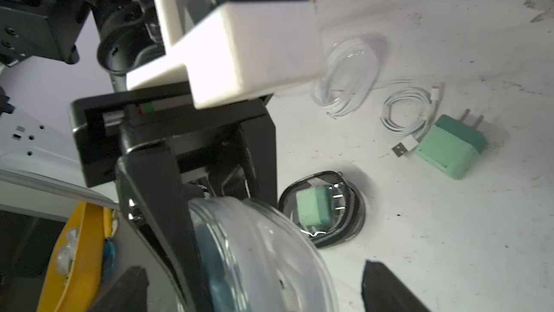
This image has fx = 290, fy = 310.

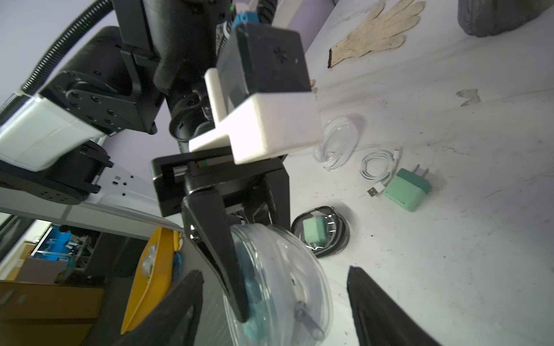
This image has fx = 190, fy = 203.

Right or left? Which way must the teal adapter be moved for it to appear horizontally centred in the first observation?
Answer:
left
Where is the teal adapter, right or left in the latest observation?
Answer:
right
